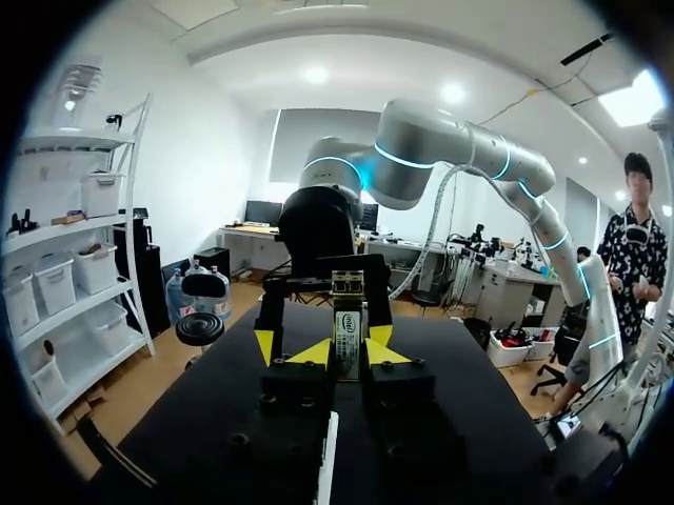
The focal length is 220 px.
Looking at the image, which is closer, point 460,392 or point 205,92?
point 460,392

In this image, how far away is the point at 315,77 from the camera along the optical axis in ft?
6.237

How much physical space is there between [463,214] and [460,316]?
1.421 metres

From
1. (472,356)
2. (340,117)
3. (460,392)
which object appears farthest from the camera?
(340,117)

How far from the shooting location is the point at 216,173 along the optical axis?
2246 mm

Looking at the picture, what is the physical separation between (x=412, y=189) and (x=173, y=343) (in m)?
1.897

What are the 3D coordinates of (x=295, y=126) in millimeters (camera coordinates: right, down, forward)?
(-772, -1947, 2828)

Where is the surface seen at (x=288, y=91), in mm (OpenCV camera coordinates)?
(-767, -2159, 2203)

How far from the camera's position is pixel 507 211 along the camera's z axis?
2.624m

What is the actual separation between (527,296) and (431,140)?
204.5 cm

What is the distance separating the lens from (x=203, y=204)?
214.5 centimetres

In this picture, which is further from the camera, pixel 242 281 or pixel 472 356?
pixel 242 281

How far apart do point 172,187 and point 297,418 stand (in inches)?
95.87

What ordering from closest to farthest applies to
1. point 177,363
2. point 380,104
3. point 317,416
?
point 317,416 → point 177,363 → point 380,104

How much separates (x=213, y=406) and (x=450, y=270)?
2.699m

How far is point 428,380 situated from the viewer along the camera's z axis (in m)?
0.071

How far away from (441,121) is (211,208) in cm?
275.7

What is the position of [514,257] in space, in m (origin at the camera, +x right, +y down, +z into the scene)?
(2.287, -0.001, 2.405)

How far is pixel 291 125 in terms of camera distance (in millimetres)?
2830

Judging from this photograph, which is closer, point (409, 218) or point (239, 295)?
point (239, 295)

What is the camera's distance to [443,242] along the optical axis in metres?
2.836

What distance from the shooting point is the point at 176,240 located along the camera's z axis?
179.9 centimetres

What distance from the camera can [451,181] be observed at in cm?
271.2
